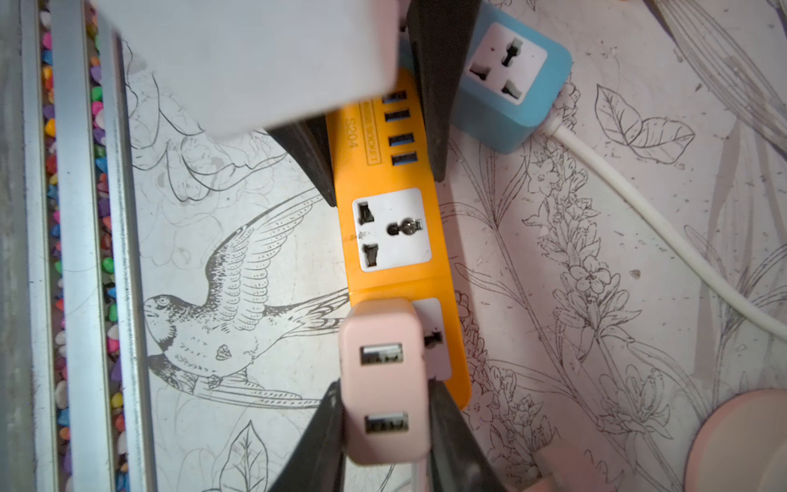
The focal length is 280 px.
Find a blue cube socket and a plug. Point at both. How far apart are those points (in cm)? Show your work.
Blue cube socket: at (517, 65), depth: about 14.6 cm
Plug: at (381, 332), depth: about 8.6 cm
Gap across the image: about 13.4 cm
Depth gap = 14.6 - 8.6 = 6.0 cm
Straight-line distance = sqrt(gap across the image^2 + depth gap^2) = sqrt(13.4^2 + 6.0^2) = 14.7 cm
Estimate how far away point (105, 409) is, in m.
0.15
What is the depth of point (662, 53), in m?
0.18
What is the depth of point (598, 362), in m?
0.16
